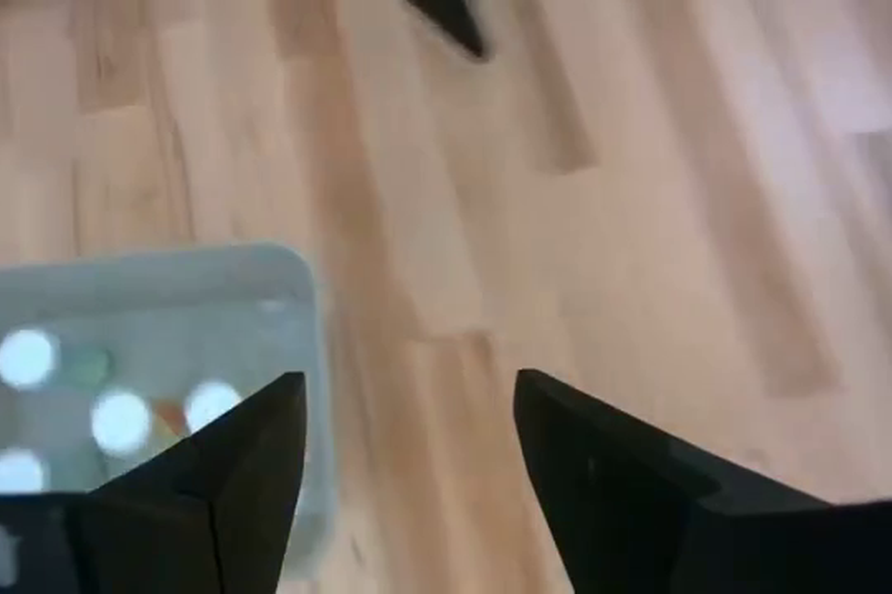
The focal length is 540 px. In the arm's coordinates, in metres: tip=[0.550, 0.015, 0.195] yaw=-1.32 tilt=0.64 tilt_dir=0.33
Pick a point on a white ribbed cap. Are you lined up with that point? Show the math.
White ribbed cap: at (123, 423)
Spot straight below the gripper: (410, 435)
Gap right in the image ~ -0.129 m
Gap up in the image ~ 0.004 m
Image right, in the arm's axes = (cos(yaw), sin(yaw)) = (cos(-1.32), sin(-1.32)) = (0.248, -0.969)
Image up, in the arm's axes = (-sin(yaw), cos(yaw)) = (0.969, 0.248)
Move = gap right * image right + gap up * image up = -0.129 * (0.248, -0.969) + 0.004 * (0.969, 0.248) = (-0.028, 0.126) m
New position = tip + move = (0.550, 0.015) + (-0.028, 0.126) = (0.522, 0.141) m
Length of the move = sqrt((-0.028)**2 + 0.126**2) = 0.129 m
Lined up (within 0.02 m)? 0.129 >= 0.02, so no
